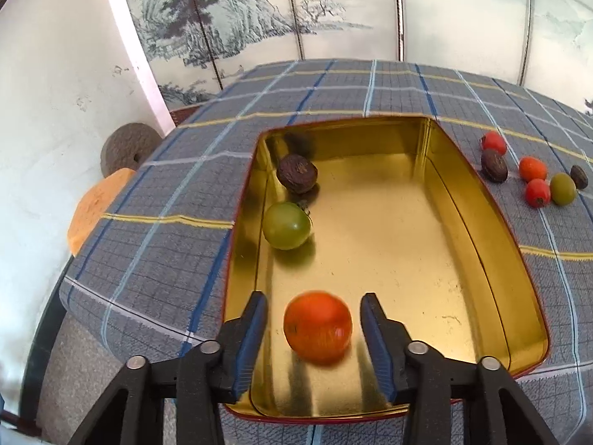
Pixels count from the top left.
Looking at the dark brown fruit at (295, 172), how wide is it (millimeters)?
38 millimeters
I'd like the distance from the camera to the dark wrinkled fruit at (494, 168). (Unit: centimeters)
20.8 centimeters
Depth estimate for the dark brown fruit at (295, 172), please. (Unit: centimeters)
22.3 centimeters
